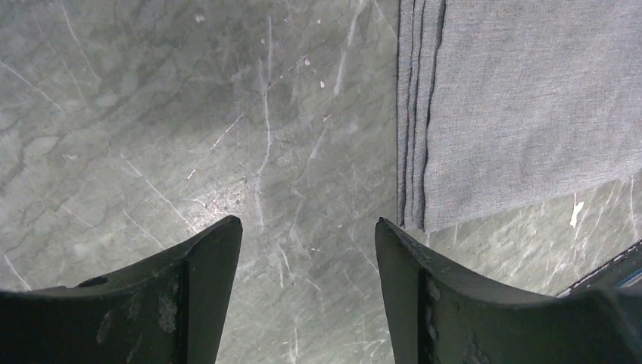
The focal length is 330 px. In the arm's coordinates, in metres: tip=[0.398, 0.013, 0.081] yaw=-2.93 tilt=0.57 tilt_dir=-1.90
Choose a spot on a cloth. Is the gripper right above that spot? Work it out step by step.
Cloth: pixel (520, 85)
Going straight down, the gripper lands at: (276, 169)
Error right in the image ≈ 0.187 m
Error up in the image ≈ 0.048 m
Image right, in the arm's axes = (cos(yaw), sin(yaw)) = (cos(-2.93), sin(-2.93)) = (-0.978, -0.210)
Image up, in the arm's axes = (-sin(yaw), cos(yaw)) = (0.210, -0.978)
Move = error right × image right + error up × image up = 0.187 × (-0.978, -0.210) + 0.048 × (0.210, -0.978) = (-0.173, -0.086) m
Goal = tip + move = (0.398, 0.013) + (-0.173, -0.086) = (0.225, -0.073) m
Length of the move = √((-0.173)² + (-0.086)²) = 0.193 m
Lined up (within 0.02 m)? 0.193 ≥ 0.02, so no
